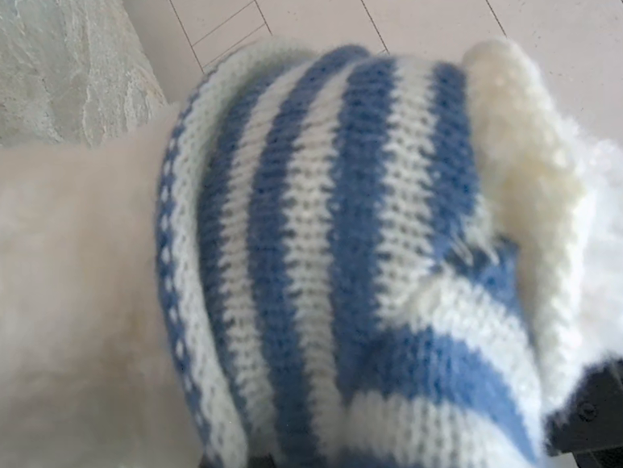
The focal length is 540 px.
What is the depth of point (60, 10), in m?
0.663
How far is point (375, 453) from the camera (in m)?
0.071
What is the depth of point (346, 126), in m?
0.080
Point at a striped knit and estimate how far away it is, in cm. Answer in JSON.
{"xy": [350, 336], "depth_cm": 7.5}
